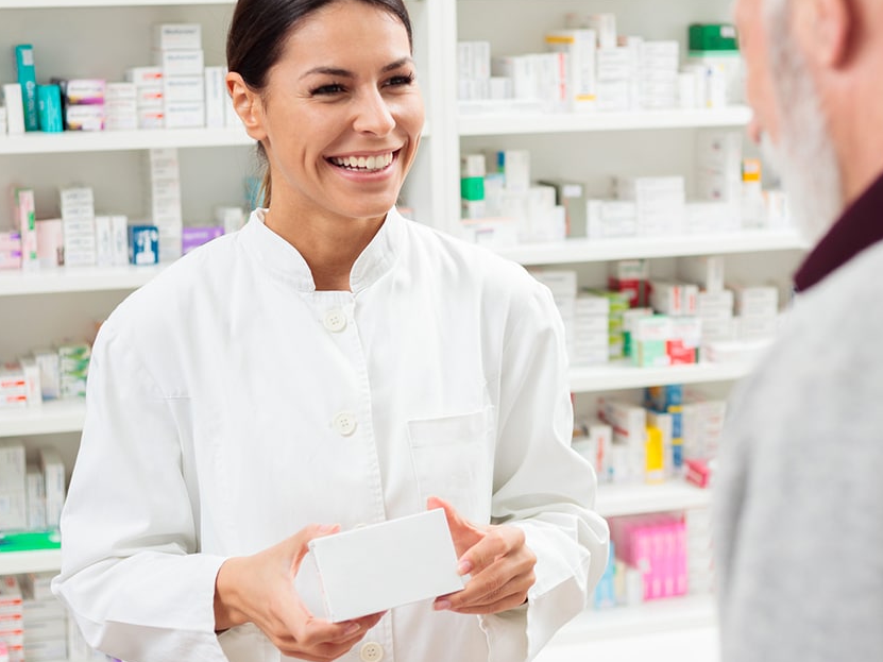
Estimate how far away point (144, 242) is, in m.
3.281
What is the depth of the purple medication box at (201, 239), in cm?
335.9
